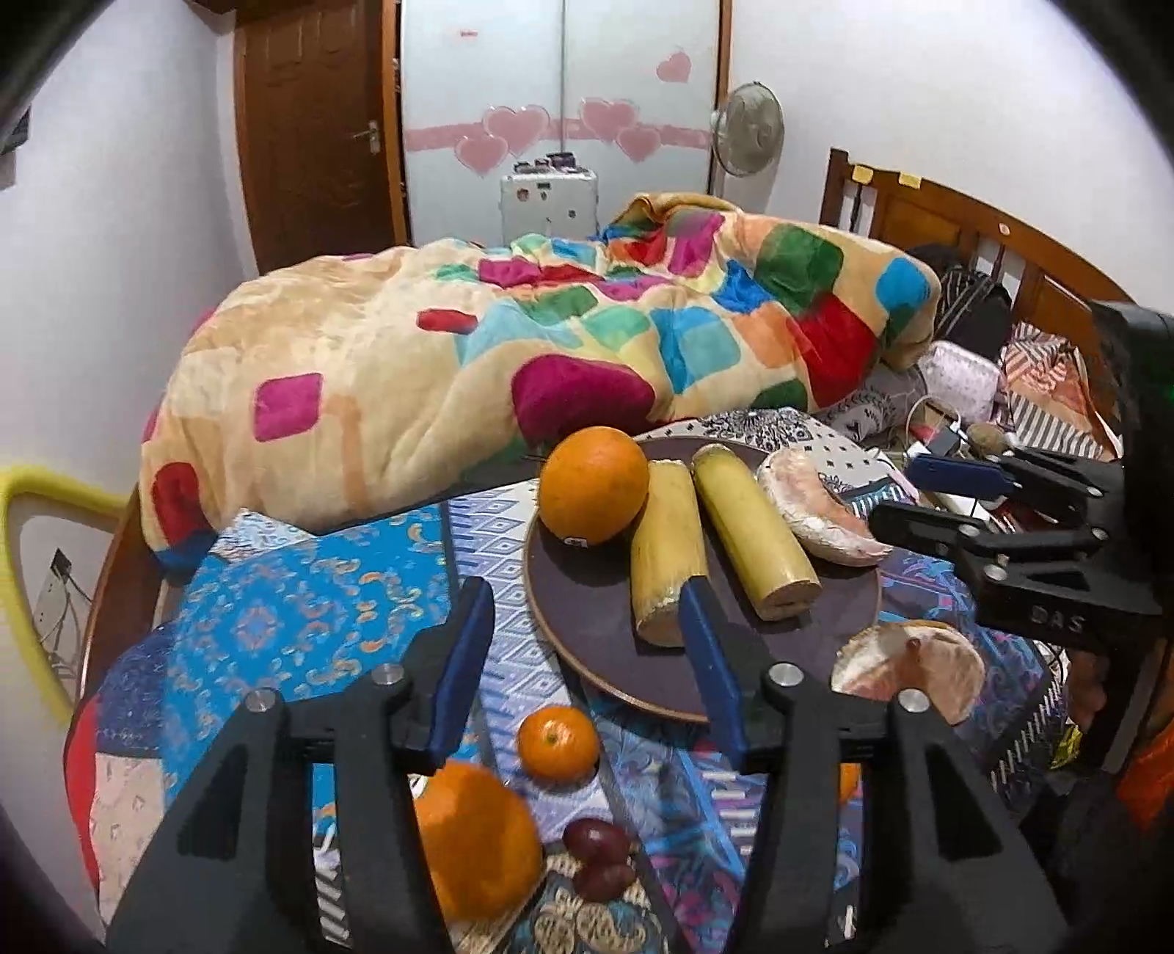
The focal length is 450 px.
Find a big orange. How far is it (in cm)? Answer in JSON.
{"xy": [593, 481], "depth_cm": 21.6}
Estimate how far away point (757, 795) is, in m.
0.145
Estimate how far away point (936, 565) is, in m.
0.230
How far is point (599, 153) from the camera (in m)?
1.639
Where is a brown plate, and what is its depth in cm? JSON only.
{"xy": [580, 597], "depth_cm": 22.1}
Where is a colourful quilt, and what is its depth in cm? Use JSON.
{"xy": [340, 389], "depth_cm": 43.5}
